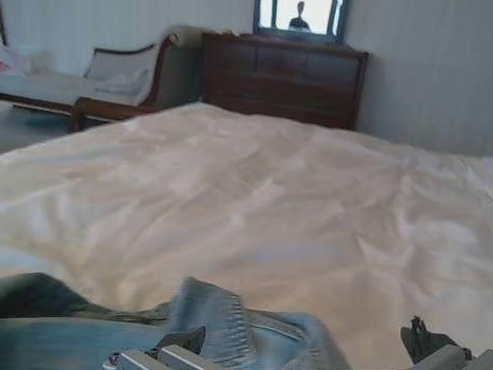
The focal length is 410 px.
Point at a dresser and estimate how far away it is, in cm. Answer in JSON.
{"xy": [302, 81], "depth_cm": 283.9}
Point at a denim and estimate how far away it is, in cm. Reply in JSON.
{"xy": [33, 343], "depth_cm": 33.4}
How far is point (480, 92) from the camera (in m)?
3.040
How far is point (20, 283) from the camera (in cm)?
37.3
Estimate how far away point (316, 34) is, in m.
3.106
